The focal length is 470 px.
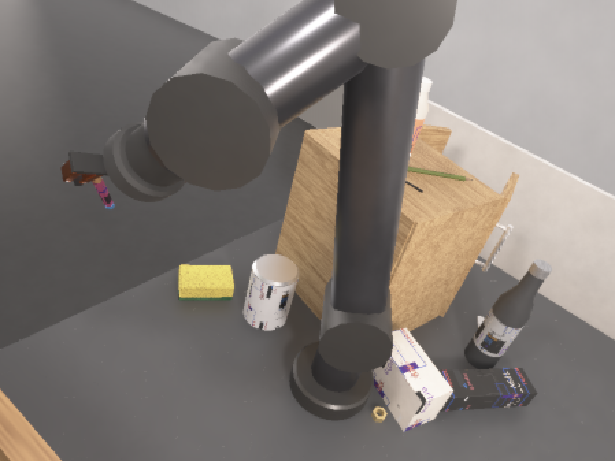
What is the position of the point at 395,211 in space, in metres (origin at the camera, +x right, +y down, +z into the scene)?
(0.095, -0.021, 0.502)

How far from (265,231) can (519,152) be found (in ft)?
2.058

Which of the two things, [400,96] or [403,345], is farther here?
[403,345]

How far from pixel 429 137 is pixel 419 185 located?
26.1 centimetres

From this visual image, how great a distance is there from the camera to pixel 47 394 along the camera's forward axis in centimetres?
62.4

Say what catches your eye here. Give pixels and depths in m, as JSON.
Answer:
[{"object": "box", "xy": [488, 389], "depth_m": 0.731}, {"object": "bottle", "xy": [506, 319], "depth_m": 0.744}, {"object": "sponge", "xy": [206, 282], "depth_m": 0.799}, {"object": "can", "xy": [270, 292], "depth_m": 0.727}]

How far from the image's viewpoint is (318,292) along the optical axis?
815 mm

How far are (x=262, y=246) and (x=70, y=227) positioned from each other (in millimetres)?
1246

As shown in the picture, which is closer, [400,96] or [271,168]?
[400,96]

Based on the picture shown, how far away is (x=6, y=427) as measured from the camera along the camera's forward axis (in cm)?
33.1

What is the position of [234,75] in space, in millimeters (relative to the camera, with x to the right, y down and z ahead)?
(-53, -114, 362)

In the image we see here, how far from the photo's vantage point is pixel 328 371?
2.146 ft

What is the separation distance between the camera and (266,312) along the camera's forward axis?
2.472ft

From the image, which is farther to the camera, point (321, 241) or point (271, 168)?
point (271, 168)

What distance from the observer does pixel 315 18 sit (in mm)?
378

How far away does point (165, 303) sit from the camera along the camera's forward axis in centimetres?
78.6

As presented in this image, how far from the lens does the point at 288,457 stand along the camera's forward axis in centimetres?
61.6

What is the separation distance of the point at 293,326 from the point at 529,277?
0.395 meters
